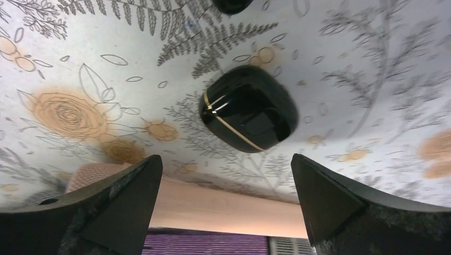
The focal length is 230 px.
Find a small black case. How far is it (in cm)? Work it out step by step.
Position in the image: (248, 111)
Edge pixels: (218, 137), (280, 85)
Size in the image = √((280 − 218)² + (137 − 85)²) = 81 px
Real size ≈ 4.2 cm
Depth = focal length × real size / size in the image = 230 × 4.2 / 81 = 11.9 cm
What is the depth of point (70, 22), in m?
0.101
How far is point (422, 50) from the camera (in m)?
0.115
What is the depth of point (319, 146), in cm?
17.0
